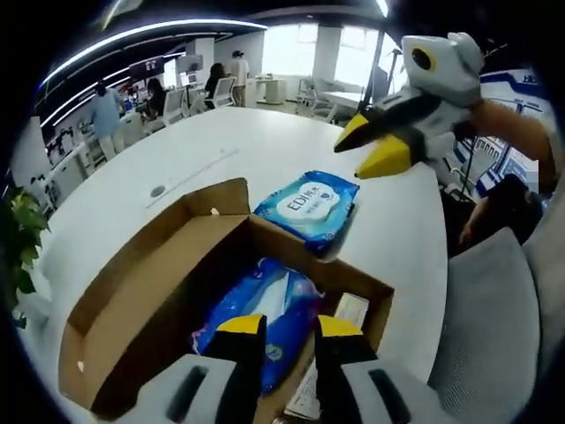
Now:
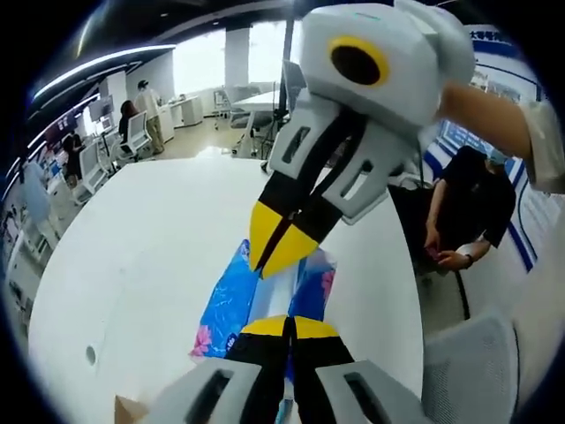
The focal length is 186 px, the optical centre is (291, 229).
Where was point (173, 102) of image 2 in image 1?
[260, 77]
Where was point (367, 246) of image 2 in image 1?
[412, 189]
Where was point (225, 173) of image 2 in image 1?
[317, 127]
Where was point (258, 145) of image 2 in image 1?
hidden
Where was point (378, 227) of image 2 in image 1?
[422, 185]
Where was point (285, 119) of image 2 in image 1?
[367, 107]
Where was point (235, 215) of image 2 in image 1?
[324, 145]
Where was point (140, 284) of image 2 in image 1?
[240, 157]
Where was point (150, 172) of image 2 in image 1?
[251, 113]
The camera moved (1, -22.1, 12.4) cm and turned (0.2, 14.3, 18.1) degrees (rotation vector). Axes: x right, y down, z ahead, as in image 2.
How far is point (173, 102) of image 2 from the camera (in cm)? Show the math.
Match in image 1: (260, 77)
Lens distortion: too large to triangulate
Depth ≈ 268.4 cm
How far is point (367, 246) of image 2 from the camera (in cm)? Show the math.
Match in image 1: (412, 189)
Lens distortion: too large to triangulate
Depth ≈ 35.5 cm
